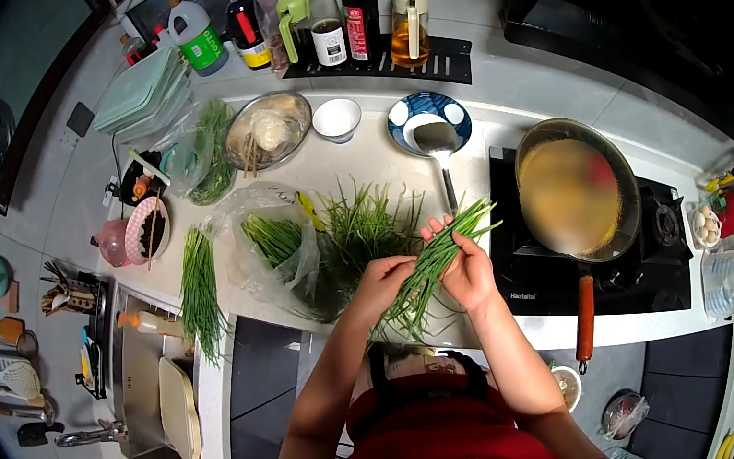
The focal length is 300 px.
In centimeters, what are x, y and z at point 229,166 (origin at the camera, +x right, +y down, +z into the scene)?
(-37.5, -16.8, 72.9)

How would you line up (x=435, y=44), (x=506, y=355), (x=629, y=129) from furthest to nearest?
(x=629, y=129) → (x=435, y=44) → (x=506, y=355)

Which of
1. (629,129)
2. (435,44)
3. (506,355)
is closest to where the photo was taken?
(506,355)

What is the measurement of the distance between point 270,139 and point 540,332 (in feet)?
2.752

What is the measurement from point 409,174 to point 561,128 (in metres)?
0.383

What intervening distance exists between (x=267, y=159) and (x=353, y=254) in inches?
15.58

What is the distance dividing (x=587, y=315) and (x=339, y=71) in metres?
0.679

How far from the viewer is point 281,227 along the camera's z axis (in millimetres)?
693

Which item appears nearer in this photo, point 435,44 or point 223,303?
point 435,44

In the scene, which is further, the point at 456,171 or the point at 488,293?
the point at 456,171

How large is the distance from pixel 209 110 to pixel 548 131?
92.1cm

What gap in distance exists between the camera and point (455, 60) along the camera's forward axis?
547 millimetres

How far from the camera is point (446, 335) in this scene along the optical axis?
0.601m

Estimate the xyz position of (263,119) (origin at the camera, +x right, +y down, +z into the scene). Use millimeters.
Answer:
(-291, -301, 745)

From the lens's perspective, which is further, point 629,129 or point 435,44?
point 629,129

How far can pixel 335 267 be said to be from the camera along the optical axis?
624mm

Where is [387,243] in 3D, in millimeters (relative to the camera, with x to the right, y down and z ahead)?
(44, 31, 648)

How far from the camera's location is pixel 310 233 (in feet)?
1.868

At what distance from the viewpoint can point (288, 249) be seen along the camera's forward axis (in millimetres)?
654

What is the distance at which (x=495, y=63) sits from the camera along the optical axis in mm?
557

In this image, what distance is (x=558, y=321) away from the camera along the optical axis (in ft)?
1.815

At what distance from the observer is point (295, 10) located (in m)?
0.435

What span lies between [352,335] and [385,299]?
0.217 feet
